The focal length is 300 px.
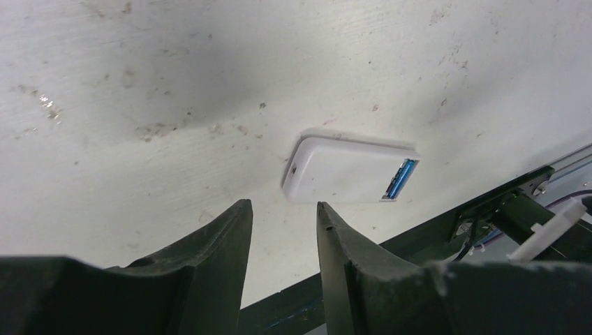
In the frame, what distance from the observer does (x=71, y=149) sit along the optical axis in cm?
15.9

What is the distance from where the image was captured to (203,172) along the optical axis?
20.3cm

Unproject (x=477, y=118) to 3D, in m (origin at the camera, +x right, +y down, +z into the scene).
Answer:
(0.186, -0.053, 0.305)

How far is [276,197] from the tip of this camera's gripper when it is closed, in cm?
9.7

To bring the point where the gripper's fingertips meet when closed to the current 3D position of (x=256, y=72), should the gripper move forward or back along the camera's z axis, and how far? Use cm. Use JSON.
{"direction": "forward", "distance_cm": 2.9}

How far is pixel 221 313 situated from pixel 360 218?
247mm

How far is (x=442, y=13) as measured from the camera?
0.695 feet

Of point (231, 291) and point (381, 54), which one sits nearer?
point (231, 291)

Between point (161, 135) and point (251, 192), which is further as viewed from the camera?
point (251, 192)

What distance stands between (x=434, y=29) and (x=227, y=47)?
0.152 m

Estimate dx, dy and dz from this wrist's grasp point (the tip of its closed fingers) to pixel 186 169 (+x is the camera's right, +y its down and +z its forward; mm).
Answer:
(-65, -18, 47)

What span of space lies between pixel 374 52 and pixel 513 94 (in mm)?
199

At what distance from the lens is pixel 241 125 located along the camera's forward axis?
195mm

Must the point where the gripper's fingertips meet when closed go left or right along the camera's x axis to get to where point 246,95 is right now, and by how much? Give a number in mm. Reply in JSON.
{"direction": "left", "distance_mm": 24}

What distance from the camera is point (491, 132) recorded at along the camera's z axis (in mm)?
333

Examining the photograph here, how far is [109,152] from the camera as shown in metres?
0.169

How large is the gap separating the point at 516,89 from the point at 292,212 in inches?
10.29

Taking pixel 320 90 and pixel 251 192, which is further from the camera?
pixel 251 192

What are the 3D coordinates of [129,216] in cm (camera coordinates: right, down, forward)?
(-10.9, 3.0, 19.8)

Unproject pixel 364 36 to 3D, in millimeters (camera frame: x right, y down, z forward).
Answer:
(45, -88, 196)

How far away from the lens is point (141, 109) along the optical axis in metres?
0.163

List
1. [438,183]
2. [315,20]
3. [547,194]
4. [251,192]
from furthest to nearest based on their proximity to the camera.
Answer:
[547,194] > [438,183] > [251,192] > [315,20]

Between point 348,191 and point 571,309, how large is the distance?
0.222 meters

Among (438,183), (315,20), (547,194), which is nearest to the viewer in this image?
(315,20)

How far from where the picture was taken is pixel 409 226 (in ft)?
1.236

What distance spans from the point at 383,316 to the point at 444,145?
298 millimetres

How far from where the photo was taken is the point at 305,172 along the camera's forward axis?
0.221 metres
